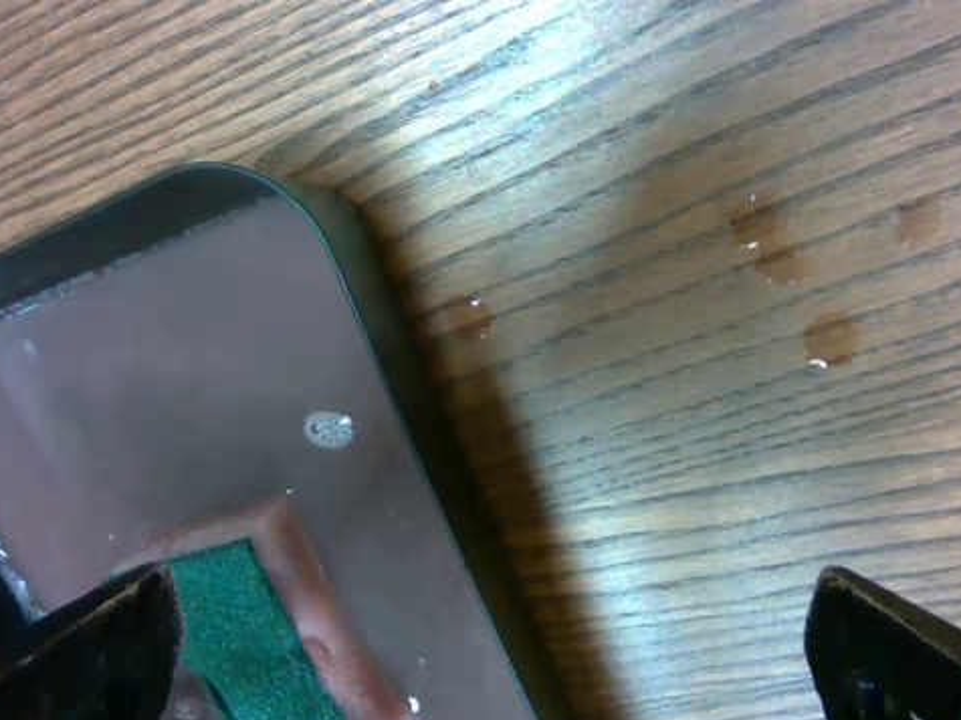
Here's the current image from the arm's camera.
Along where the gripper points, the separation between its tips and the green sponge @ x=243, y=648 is 8 centimeters.
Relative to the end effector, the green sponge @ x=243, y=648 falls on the left.
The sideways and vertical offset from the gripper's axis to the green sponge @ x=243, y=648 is 8 centimeters to the left and 10 centimeters down.
